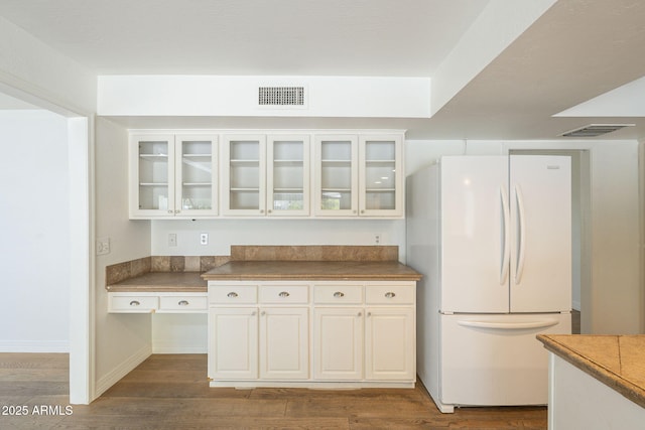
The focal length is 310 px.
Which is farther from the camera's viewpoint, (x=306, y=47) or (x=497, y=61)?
(x=306, y=47)

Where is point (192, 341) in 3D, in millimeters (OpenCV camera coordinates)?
(-1310, 1285, 3125)

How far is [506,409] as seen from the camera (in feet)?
7.39

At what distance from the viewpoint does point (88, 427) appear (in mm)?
2049

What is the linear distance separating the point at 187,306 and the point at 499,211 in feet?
8.16

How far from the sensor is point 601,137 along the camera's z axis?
301cm

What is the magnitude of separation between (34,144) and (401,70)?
3.51 metres

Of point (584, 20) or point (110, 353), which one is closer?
point (584, 20)

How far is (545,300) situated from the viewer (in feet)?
7.15

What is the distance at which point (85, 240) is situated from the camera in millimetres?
2283

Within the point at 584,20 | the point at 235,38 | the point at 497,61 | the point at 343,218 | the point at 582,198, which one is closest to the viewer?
the point at 584,20

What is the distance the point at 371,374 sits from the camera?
7.95ft

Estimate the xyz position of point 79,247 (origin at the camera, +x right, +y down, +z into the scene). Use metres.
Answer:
(-1.80, 0.24, 2.29)

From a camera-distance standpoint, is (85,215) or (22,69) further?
(85,215)

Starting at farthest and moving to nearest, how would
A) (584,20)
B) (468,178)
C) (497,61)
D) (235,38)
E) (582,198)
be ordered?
(582,198) > (468,178) > (235,38) > (497,61) > (584,20)

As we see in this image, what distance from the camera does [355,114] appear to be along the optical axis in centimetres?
238

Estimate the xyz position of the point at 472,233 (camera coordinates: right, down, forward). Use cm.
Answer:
(106, 13, 218)

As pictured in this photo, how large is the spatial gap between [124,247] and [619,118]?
418 centimetres

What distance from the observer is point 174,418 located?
2.14m

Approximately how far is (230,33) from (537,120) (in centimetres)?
239

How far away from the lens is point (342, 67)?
2.22 metres

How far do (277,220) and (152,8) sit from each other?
6.28ft

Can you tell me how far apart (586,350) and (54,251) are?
13.4 ft
